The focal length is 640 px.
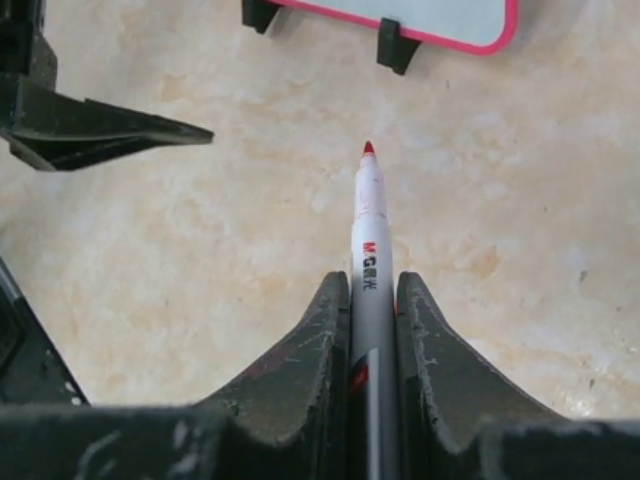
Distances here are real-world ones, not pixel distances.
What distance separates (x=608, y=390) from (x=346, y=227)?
197 mm

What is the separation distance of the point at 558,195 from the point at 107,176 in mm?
421

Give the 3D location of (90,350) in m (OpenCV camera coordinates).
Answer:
(-0.189, 0.091, 0.560)

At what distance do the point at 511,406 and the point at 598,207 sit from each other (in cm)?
29.3

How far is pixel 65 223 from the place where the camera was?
0.628m

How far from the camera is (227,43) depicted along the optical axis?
55.6 centimetres

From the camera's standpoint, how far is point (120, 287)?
0.558m

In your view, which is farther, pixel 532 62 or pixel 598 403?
pixel 532 62

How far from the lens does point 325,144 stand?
0.463m

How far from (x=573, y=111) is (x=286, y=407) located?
33.3 centimetres

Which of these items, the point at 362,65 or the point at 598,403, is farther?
the point at 362,65

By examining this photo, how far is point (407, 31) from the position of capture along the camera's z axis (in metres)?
0.404

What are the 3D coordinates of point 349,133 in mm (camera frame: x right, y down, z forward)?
(22, -76, 452)

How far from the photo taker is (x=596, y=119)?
0.347 metres

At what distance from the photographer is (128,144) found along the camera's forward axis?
1.079 feet

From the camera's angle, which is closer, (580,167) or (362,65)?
(580,167)

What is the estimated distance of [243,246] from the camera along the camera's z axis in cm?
48.6

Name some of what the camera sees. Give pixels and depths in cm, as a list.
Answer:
- marker [368,218]: 15.7 cm
